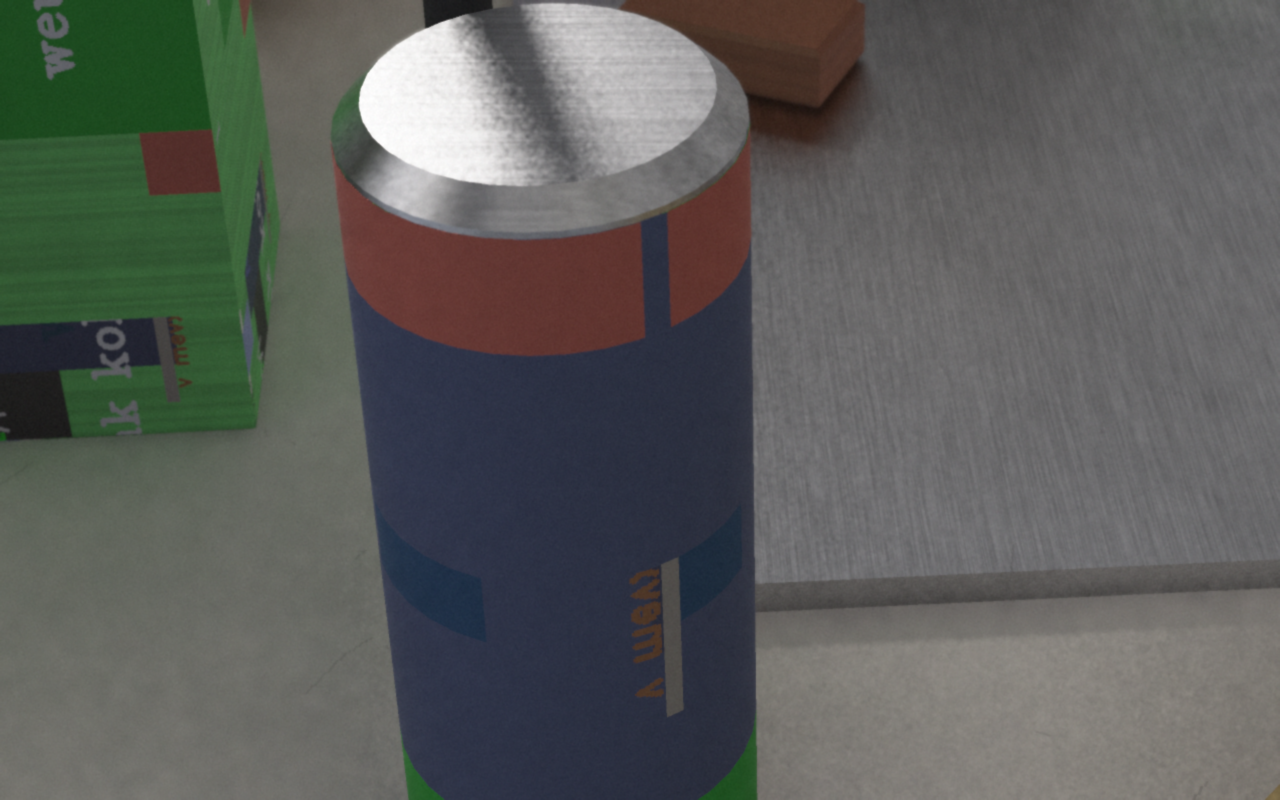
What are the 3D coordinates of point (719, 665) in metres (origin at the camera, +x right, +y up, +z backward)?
(0.011, -0.037, -0.379)

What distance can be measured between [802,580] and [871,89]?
0.163 m

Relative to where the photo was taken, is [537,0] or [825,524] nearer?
[825,524]

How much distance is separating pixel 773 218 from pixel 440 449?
0.698 ft

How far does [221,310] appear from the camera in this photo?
493 millimetres

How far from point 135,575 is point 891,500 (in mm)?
133

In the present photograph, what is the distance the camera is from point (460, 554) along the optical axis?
1.173ft

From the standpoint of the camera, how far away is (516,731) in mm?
374

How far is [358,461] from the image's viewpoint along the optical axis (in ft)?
1.643

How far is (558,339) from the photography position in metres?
0.333

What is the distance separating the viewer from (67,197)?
0.477 m

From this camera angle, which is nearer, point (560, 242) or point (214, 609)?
point (560, 242)

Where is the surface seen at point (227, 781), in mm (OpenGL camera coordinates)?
(-66, -61, -435)

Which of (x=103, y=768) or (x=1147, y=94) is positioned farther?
(x=1147, y=94)

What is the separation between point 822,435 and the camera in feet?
1.614

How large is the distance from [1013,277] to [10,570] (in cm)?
19.8

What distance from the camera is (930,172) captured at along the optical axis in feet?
1.842
